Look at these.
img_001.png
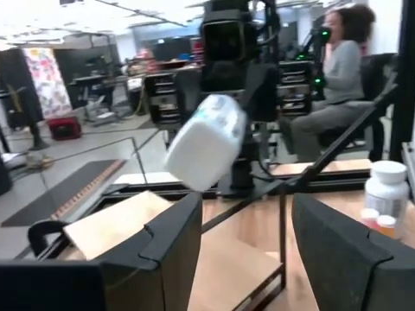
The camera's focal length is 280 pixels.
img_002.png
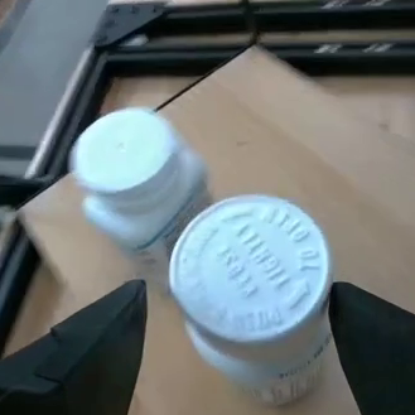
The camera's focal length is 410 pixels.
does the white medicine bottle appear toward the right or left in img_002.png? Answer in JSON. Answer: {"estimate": "left"}
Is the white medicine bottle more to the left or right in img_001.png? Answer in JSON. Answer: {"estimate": "right"}
